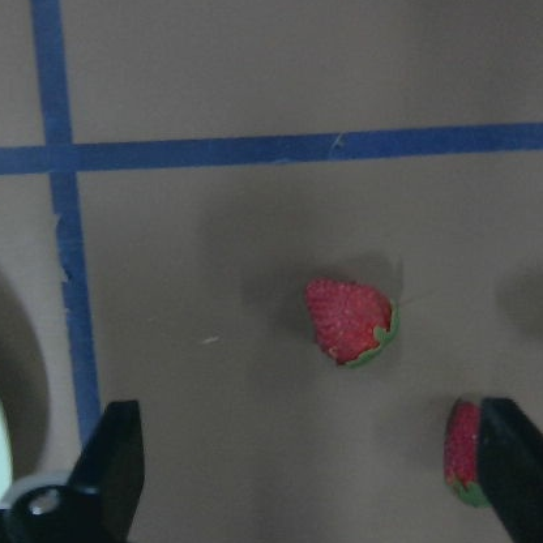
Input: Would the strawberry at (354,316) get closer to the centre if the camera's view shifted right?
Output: yes
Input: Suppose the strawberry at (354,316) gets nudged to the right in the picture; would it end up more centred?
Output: no
